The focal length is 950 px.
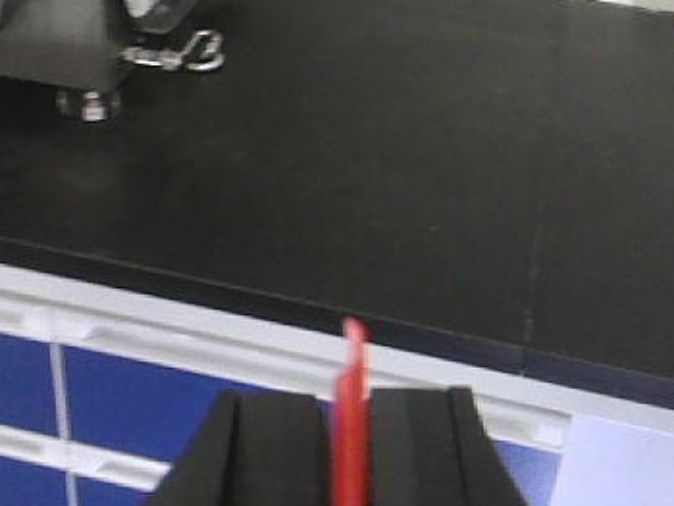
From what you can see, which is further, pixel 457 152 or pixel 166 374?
pixel 457 152

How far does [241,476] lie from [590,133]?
824mm

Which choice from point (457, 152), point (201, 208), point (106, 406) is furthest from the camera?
point (457, 152)

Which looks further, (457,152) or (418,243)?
(457,152)

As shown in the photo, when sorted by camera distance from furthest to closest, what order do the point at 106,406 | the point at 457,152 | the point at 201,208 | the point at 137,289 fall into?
1. the point at 457,152
2. the point at 106,406
3. the point at 201,208
4. the point at 137,289

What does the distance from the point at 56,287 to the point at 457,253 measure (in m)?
0.290

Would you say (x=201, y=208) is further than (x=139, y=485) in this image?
No

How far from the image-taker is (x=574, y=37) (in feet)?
3.533

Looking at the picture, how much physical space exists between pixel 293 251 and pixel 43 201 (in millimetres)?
194

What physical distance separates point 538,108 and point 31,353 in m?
0.510

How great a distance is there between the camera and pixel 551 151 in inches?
33.09

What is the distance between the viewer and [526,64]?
99.9 cm

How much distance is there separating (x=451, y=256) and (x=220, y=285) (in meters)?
0.169

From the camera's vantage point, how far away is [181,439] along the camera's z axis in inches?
29.98

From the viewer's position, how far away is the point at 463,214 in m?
0.741

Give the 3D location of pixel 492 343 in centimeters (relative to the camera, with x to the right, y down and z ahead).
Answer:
(10.0, 5.8, 61.7)

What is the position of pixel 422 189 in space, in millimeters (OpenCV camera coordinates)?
(69, -51, 768)

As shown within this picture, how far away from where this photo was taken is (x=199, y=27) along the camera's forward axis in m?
1.012

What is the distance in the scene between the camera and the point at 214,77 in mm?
912

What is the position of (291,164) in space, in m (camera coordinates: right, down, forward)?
(-0.038, -0.073, 0.785)

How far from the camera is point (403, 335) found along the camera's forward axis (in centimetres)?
63.1

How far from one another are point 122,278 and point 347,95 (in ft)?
1.100

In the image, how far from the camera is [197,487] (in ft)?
0.313
